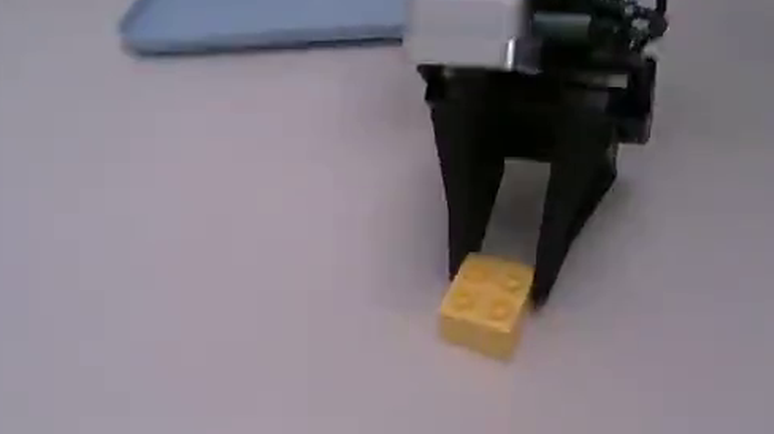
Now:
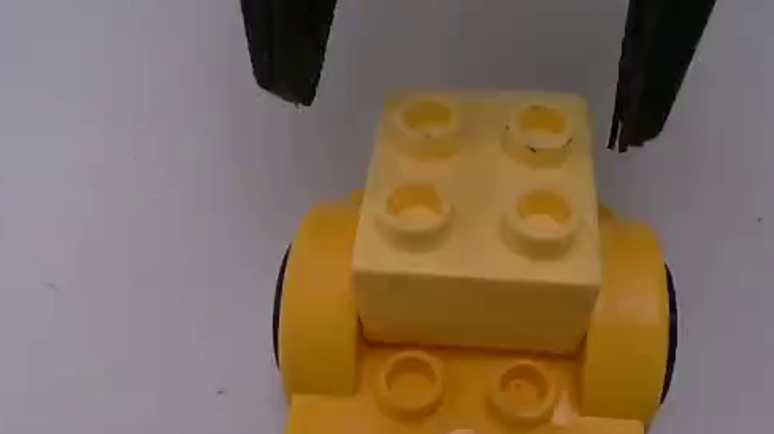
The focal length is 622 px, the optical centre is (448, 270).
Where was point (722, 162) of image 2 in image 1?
[671, 400]
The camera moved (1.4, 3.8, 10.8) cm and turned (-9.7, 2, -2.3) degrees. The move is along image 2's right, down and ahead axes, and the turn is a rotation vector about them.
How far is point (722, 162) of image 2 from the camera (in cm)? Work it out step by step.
In image 1: (671, 400)
Lens distortion: small
Without the rotation = (671, 400) rotated by (9.7, -2, 2.3) degrees = (639, 300)
Shift in y = 300 - 162 = 138 px
Pixels from centre = 300 - 270 = 30 px
Depth = (focal length * move down - pixels from centre * move ahead) / shift = (622 * 3.8 - 30 * 10.8) / 138 = (2363.6 - 324) / 138 = 2039.6 / 138 = 14.8 cm
